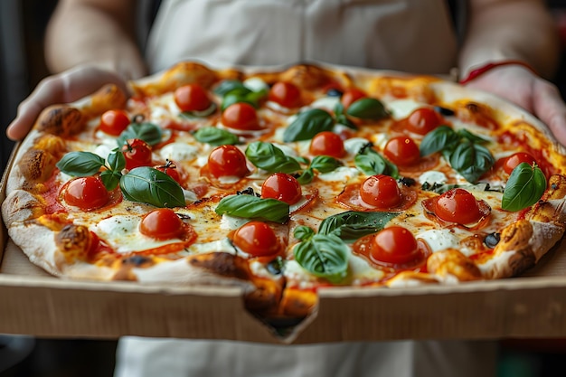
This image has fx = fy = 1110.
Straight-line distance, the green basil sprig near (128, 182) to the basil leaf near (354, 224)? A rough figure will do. 147 millimeters.
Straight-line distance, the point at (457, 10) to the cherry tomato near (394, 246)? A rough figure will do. 454 millimeters.
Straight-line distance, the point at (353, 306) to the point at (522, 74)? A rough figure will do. 359 millimeters.
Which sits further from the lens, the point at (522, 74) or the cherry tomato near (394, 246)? The point at (522, 74).
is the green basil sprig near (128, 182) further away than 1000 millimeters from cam No.
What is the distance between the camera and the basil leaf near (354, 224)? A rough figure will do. 683 millimeters.
